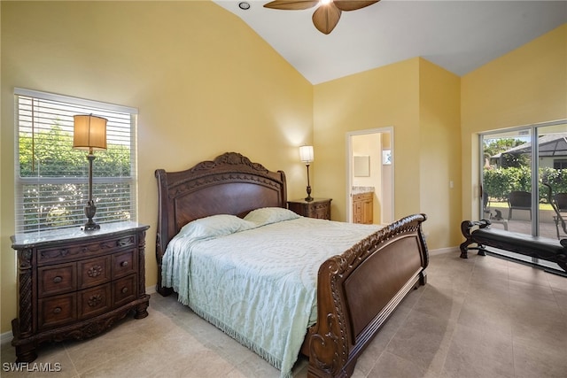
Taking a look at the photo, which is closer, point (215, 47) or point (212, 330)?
point (212, 330)

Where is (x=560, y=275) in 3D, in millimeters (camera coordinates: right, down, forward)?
(3547, 1112, 3281)

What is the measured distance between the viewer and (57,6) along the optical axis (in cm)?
228

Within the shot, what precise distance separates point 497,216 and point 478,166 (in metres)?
0.90

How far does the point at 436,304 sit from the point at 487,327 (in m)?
0.46

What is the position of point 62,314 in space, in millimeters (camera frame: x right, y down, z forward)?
(-1669, 950, 1934)

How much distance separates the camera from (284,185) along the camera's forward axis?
4.43m

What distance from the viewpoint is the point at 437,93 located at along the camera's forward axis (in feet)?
13.6

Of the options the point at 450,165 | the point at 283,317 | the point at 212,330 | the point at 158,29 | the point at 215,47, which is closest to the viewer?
the point at 283,317

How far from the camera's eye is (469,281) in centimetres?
317

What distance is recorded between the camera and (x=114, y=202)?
8.81 feet

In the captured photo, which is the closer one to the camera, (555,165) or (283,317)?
(283,317)

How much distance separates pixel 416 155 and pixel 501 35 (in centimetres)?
188

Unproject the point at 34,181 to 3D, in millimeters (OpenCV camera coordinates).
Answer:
(-2127, -68, 2184)

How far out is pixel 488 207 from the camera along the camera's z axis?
14.7ft

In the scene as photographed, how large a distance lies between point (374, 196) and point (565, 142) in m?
3.54

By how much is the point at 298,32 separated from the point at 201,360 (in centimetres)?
421

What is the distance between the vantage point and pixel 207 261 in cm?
227

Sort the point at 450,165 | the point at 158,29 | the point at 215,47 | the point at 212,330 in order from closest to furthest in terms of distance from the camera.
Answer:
the point at 212,330, the point at 158,29, the point at 215,47, the point at 450,165

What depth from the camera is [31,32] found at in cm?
215

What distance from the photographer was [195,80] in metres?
3.30

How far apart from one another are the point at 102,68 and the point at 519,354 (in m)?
4.32
